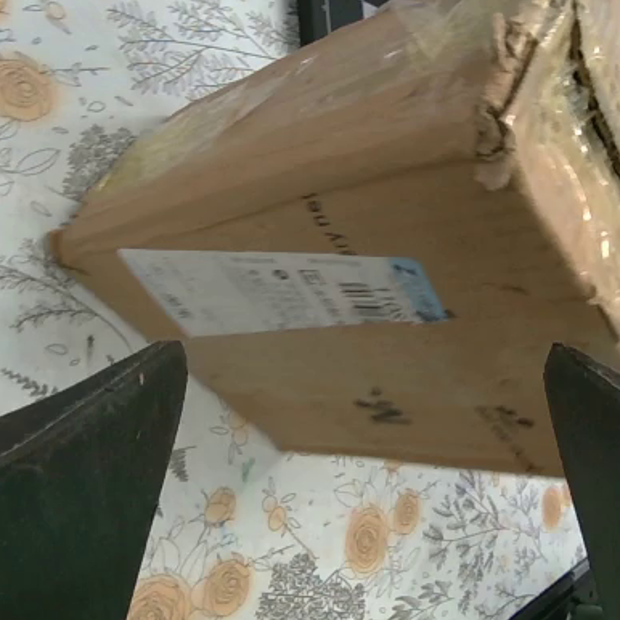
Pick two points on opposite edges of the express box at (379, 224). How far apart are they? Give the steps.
Physical size ~ 17.7 cm
Endpoints: (310, 46), (475, 467)
Size in the image = sqrt((475 - 310)**2 + (467 - 46)**2) = 452 px
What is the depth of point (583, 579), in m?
0.602
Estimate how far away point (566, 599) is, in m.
0.567
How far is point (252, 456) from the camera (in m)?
0.332
